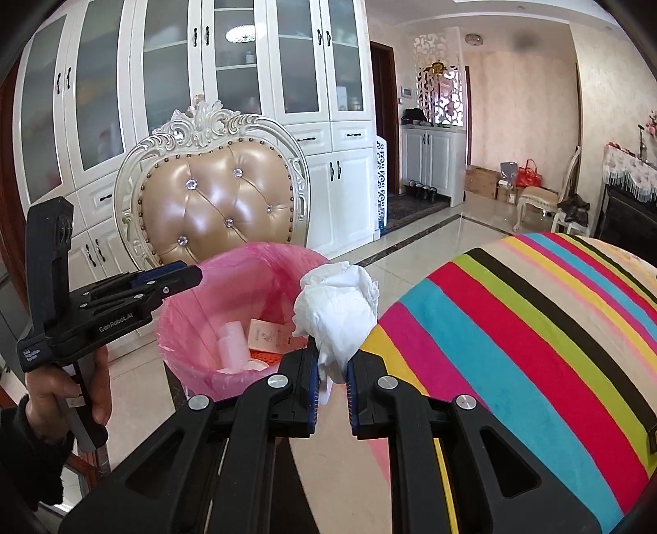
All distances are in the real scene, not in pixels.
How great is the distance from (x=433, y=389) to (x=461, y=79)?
11.196 feet

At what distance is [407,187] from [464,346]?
3292 millimetres

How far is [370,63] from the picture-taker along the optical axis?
1.359 metres

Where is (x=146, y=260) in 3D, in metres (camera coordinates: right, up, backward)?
(-0.416, 0.024, -0.461)

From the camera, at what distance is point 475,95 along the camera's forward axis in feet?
9.040

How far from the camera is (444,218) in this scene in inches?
98.80

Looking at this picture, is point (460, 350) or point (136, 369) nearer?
point (460, 350)

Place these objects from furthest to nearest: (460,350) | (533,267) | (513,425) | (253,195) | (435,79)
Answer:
(435,79)
(253,195)
(533,267)
(460,350)
(513,425)

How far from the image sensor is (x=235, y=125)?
0.563 metres

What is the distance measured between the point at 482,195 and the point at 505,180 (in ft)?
1.492

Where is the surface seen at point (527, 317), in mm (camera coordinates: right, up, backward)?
(257, -60, -255)

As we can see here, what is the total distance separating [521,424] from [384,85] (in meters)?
3.440

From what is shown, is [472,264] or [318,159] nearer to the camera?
[472,264]

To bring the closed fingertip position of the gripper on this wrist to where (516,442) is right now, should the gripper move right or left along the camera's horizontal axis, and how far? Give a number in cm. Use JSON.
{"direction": "right", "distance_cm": 5.0}

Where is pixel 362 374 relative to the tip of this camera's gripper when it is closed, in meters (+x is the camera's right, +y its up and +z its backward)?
(0.010, 0.000, 0.046)

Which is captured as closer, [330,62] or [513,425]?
[513,425]

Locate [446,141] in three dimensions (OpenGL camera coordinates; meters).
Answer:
(1.348, 1.511, -2.462)

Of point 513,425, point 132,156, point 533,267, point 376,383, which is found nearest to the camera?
point 376,383

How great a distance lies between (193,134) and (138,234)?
280 mm

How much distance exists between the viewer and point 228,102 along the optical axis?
1006mm

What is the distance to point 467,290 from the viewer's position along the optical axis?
0.317 meters

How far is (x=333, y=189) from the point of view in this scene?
5.374ft

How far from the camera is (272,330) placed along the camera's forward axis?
412mm

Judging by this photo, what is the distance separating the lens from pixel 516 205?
2745mm

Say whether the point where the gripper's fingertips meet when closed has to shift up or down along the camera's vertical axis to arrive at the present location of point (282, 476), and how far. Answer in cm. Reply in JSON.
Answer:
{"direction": "down", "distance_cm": 12.0}

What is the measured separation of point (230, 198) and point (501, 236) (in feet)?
8.194

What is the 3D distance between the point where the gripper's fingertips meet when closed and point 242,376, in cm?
11.4
